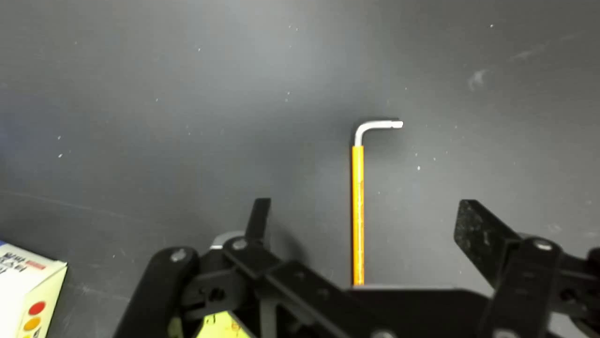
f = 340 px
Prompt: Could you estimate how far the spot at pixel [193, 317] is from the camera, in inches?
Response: about 4.3 in

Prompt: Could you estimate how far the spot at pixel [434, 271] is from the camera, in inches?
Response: about 10.6 in

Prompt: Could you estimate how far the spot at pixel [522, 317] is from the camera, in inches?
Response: about 2.9 in

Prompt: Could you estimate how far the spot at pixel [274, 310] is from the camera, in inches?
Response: about 3.8 in

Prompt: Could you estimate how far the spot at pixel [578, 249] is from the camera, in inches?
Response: about 10.5 in

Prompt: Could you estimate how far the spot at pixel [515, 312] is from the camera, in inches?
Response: about 3.0 in

